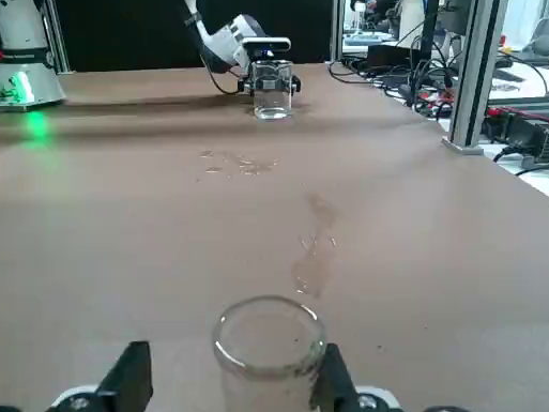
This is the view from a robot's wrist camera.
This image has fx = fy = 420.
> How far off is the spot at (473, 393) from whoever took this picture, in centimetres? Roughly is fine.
28
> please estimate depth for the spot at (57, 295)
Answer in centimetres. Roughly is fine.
37
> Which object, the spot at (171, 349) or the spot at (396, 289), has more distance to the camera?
spot at (396, 289)
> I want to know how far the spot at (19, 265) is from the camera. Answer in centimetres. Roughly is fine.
42
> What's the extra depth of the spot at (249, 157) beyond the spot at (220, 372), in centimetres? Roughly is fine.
42
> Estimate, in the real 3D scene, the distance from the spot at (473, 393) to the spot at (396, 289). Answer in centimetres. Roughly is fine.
12
